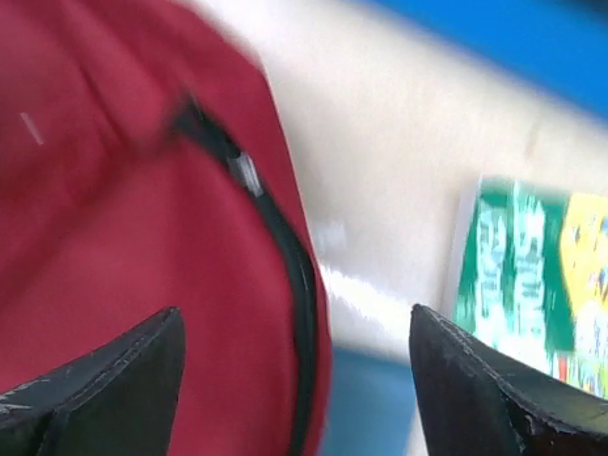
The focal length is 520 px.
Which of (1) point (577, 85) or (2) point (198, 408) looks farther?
(1) point (577, 85)

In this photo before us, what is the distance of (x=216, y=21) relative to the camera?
1.127ft

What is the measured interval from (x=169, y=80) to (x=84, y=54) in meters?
0.049

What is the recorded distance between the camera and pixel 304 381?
0.249m

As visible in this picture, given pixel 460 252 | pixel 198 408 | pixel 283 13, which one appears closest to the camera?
pixel 198 408

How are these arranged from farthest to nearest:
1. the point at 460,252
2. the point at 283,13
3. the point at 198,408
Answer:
the point at 283,13, the point at 460,252, the point at 198,408

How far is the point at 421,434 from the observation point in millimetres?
288

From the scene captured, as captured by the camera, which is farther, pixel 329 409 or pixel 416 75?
pixel 416 75

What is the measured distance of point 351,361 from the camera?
0.280 m

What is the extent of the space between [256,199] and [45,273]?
0.112 metres

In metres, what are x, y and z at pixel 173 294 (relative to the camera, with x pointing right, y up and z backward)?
(-0.064, -0.033, -0.253)

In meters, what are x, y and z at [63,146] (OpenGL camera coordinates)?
(-0.121, 0.041, -0.260)

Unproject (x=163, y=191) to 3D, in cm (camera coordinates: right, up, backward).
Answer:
(-7.1, 1.8, -26.1)

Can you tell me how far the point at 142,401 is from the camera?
0.105m

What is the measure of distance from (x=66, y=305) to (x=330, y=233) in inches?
5.96

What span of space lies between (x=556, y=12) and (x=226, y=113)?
0.729 feet

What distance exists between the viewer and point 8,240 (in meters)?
0.251

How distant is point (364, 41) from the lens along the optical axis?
33.9 cm

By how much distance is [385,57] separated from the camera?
1.103 ft

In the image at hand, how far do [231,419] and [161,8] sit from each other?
216mm

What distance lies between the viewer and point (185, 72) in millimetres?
277

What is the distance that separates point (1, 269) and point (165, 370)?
17.1 cm
